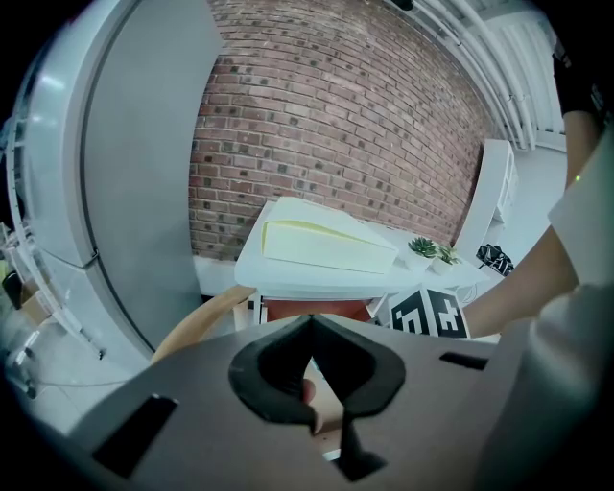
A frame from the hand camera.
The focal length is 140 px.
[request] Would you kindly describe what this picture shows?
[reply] This is a wide-angle view over a dark gripper towards a brick wall, with a white surface and small green plants in front of it, a tall grey cabinet-like unit on the left and a person's arm on the right.
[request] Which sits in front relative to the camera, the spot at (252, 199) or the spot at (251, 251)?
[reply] The spot at (251, 251).
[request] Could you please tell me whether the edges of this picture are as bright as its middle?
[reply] No, the corners are dark, while the middle is well lit.
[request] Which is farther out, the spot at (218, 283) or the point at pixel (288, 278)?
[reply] The spot at (218, 283).
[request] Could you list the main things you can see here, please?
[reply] I can see a brick wall, a tall grey unit, a white surface, small green plants, a black-and-white patterned marker, a person's arm and a dark gripper.
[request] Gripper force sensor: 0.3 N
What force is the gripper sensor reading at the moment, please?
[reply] The gripper force sensor reads 0.3 N.
